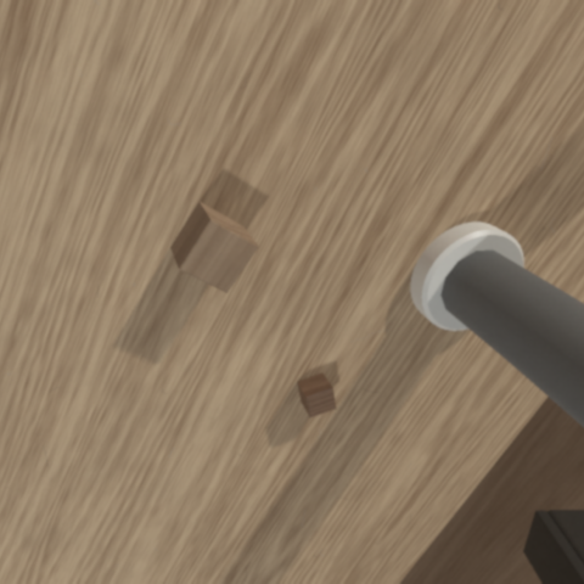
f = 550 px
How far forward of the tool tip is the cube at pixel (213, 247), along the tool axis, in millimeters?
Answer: 260 mm
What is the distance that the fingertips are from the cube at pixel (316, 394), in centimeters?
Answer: 36.4 cm
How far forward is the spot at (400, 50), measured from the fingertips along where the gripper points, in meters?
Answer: 0.323 m
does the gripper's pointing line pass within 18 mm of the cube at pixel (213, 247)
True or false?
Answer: false
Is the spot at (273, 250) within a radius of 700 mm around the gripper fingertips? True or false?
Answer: true
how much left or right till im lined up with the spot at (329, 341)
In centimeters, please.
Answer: 9.0 cm to the right
